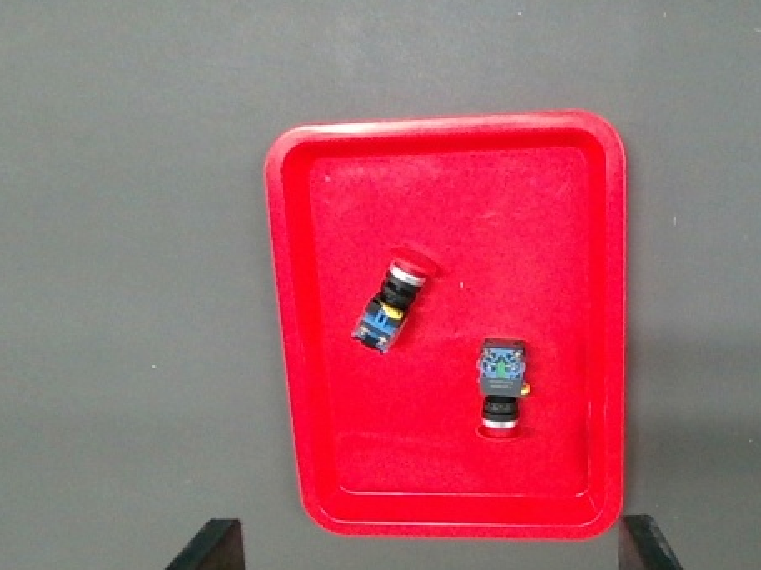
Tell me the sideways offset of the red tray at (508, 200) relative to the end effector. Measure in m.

0.036 m to the right

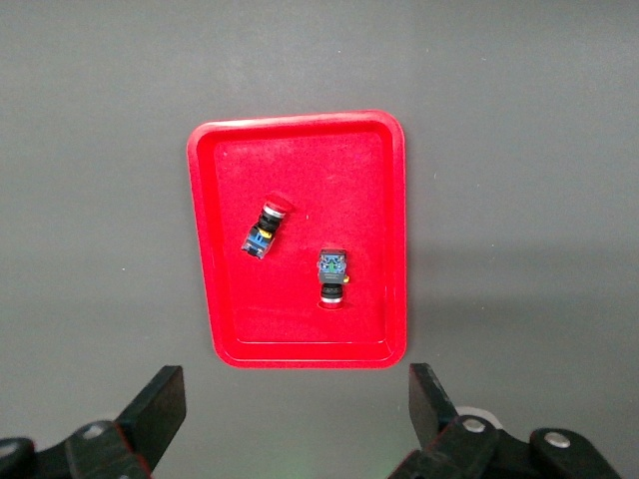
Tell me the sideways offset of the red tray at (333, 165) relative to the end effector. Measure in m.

0.024 m to the right

